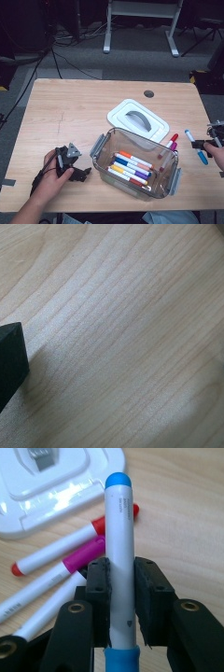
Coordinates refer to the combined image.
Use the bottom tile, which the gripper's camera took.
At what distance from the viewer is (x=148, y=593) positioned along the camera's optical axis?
0.246 feet

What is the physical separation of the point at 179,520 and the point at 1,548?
0.187 metres

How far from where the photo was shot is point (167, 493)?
211 mm

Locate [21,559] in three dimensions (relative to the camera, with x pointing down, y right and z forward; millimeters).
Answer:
(0, -89, 193)

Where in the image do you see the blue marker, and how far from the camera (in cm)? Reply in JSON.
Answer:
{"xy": [120, 555], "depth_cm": 9.7}

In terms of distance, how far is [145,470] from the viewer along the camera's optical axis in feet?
0.726

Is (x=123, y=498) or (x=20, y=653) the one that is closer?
(x=20, y=653)

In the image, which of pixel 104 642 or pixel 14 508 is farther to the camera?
pixel 14 508

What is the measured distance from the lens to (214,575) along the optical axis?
7.22 inches

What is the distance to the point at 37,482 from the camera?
0.220 m

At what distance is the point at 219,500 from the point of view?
20.3 centimetres

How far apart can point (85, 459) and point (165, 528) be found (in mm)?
116

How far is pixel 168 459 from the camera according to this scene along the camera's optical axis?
222 millimetres

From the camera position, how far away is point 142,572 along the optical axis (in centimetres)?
8.7

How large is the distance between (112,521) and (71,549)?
10.3 centimetres

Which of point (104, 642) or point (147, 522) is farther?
point (147, 522)

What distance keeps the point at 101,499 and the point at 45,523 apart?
64 mm

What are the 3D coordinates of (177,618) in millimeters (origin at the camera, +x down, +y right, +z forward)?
(19, 21, 66)
